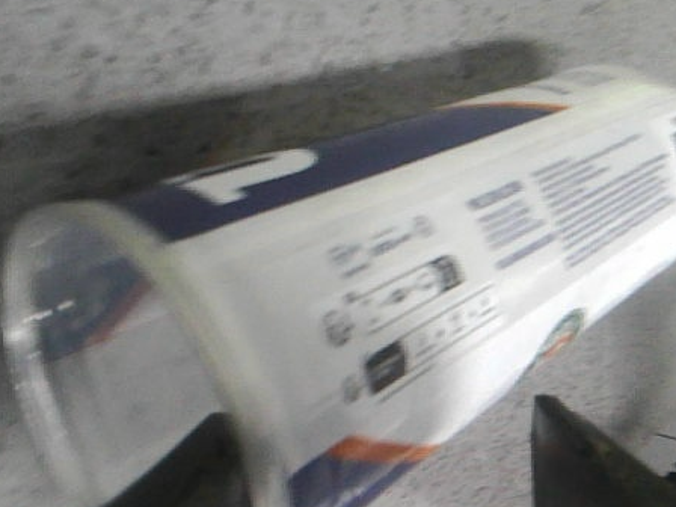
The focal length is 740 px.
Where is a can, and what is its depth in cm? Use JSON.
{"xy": [347, 293], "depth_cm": 12.3}
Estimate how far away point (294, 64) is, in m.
0.19
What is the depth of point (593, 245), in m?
0.17
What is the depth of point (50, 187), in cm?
15.0
